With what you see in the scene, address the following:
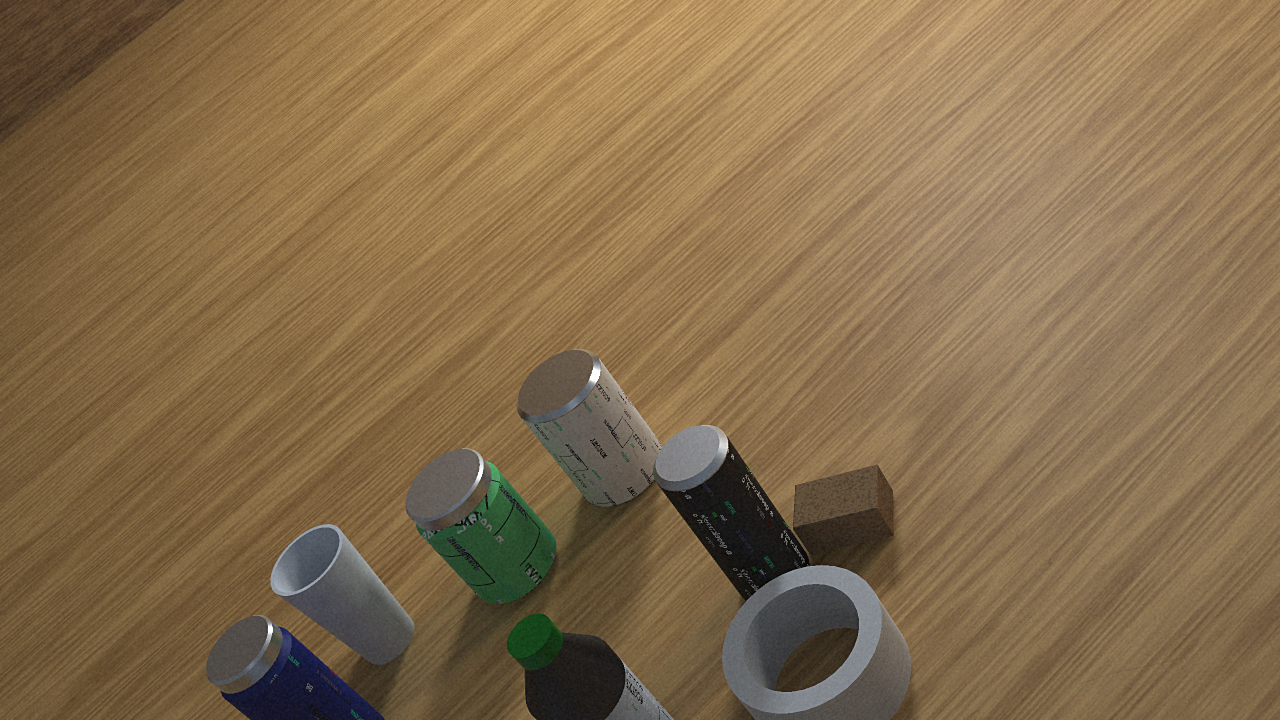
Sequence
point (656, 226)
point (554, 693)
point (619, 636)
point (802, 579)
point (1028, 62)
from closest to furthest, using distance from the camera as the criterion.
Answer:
1. point (554, 693)
2. point (802, 579)
3. point (619, 636)
4. point (1028, 62)
5. point (656, 226)

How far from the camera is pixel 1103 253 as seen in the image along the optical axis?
0.978m

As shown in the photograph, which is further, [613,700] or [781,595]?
[781,595]

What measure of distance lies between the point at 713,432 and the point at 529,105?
3.007 feet

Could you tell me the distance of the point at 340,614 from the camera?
39.60 inches

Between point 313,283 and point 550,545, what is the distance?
0.702 meters

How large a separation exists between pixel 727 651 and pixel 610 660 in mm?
81

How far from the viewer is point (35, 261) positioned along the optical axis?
219.1cm

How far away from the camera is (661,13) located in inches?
65.34

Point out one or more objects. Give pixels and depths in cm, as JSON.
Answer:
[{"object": "can", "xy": [727, 508], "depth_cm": 83.5}, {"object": "jar", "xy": [481, 526], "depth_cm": 97.6}]

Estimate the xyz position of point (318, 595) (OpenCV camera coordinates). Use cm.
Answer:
(-23.7, 17.4, 98.8)

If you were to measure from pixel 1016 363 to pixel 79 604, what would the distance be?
0.955 m

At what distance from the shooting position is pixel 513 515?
99.7 centimetres

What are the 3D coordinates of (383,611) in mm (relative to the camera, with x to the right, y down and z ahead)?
(-198, 194, 1031)

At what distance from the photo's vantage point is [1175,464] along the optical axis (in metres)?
0.818

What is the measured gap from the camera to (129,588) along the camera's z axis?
52.06 inches

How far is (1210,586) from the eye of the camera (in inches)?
29.52

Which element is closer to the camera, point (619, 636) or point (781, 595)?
point (781, 595)
